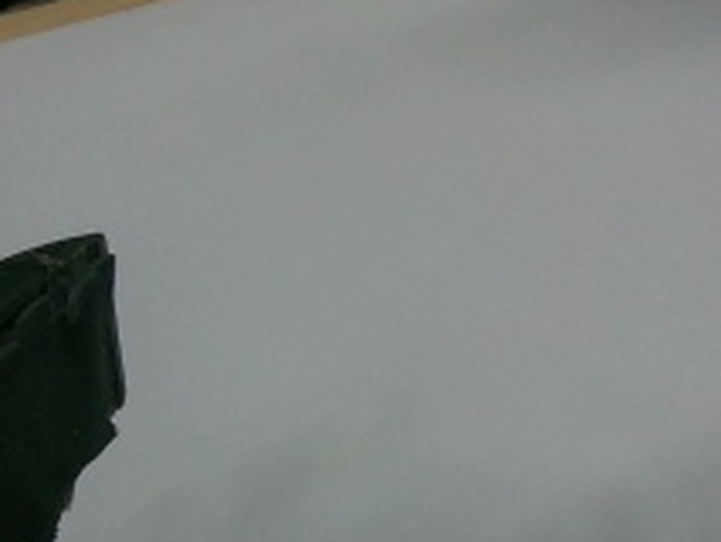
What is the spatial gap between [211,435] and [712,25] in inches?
11.35

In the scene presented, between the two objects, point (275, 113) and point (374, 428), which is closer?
point (374, 428)

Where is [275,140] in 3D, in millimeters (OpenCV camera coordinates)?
(-33, -51, 291)

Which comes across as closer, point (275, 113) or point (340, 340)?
point (340, 340)

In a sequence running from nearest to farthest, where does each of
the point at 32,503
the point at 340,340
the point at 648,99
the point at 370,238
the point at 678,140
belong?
the point at 32,503 → the point at 340,340 → the point at 370,238 → the point at 678,140 → the point at 648,99

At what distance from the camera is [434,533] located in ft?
0.54

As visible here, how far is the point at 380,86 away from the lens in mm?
314

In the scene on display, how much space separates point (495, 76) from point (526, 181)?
7.7 cm

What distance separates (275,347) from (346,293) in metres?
0.03

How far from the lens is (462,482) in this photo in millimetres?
174

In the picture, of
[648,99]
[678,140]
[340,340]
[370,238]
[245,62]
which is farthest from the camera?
[245,62]

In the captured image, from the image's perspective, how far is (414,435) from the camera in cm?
18.5

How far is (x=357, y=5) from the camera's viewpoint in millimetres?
378

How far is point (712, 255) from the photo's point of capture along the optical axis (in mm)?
219

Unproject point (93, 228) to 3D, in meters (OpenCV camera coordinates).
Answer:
(-0.092, -0.015, 0.261)

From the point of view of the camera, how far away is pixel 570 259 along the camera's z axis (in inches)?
8.84

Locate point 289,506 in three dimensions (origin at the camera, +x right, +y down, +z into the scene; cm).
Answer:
(-1.6, 5.5, 17.5)

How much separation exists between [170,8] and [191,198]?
0.587 ft

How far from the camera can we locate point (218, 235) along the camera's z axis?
251 millimetres

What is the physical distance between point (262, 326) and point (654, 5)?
0.26m

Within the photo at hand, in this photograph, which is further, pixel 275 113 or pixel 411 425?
pixel 275 113

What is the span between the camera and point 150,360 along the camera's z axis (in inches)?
8.36
